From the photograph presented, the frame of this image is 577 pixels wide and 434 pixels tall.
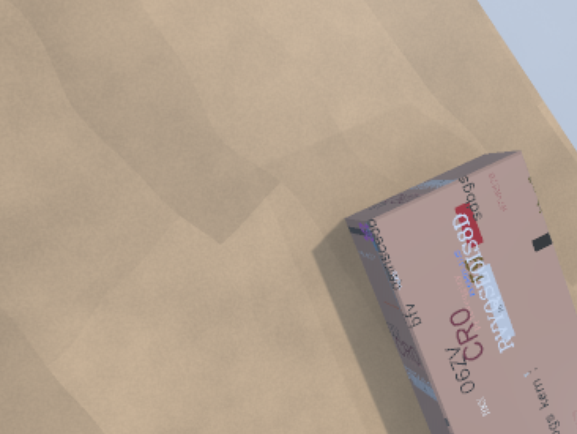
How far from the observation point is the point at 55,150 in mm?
176

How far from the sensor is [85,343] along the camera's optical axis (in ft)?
0.59

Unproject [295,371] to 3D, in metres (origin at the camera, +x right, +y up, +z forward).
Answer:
(0.002, -0.048, 0.194)

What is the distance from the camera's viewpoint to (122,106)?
0.18 metres

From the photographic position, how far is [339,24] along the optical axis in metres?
0.19

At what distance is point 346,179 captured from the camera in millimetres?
195

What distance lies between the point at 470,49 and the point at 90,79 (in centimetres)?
11.4

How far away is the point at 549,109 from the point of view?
209mm

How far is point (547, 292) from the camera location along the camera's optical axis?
18.8 centimetres

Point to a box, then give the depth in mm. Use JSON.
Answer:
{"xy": [489, 340], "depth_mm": 184}

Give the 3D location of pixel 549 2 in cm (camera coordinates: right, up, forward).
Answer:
(8.3, 6.8, 20.7)

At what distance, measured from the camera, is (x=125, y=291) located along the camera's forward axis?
0.18m
